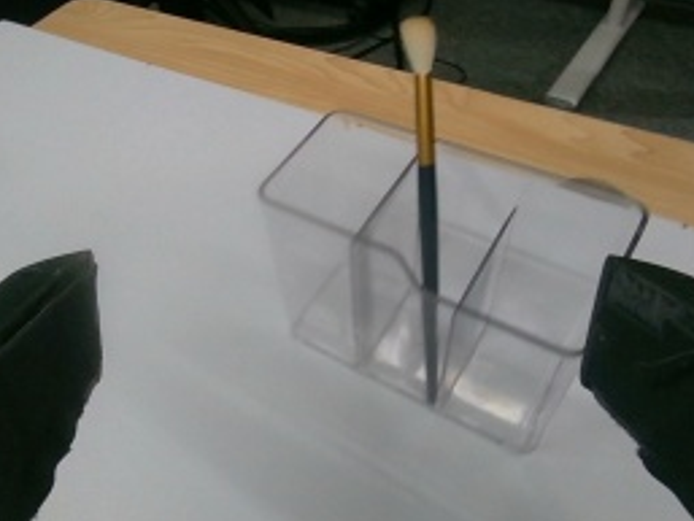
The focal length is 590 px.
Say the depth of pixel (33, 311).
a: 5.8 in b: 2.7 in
b
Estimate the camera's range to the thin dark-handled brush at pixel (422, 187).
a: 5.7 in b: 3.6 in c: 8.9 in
c
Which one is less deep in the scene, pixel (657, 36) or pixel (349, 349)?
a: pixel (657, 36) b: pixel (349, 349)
b
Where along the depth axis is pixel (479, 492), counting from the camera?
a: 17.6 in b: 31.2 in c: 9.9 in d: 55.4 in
c
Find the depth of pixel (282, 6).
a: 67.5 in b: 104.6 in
a
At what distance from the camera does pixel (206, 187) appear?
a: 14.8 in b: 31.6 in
a
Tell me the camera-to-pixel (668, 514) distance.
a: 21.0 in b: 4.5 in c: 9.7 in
c
